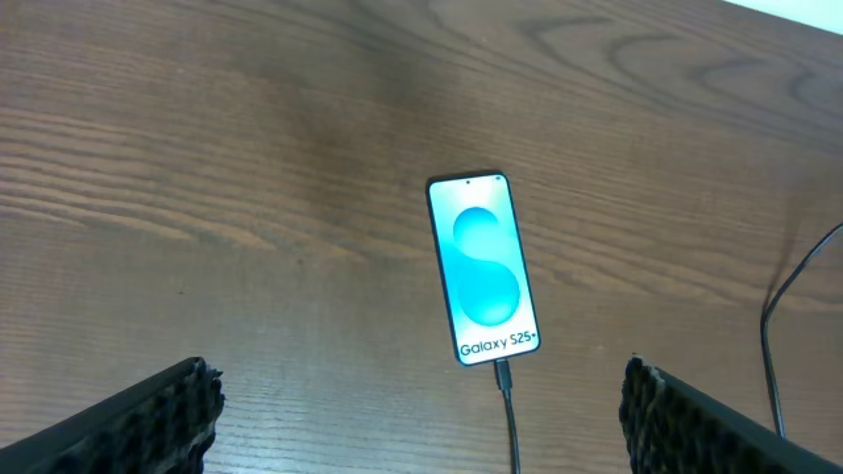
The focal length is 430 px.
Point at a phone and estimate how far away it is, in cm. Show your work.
Location: (493, 320)
Edge pixels: (465, 174), (500, 359)
Apparent span = sqrt((500 - 465)**2 + (359 - 174)**2) = 188 px
True span ~ 16.2 cm
Depth = focal length * true span / apparent span = 430 * 16.2 / 188 = 37.1 cm
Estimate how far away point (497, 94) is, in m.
0.404
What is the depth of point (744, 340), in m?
0.422
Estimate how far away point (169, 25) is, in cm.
34.6
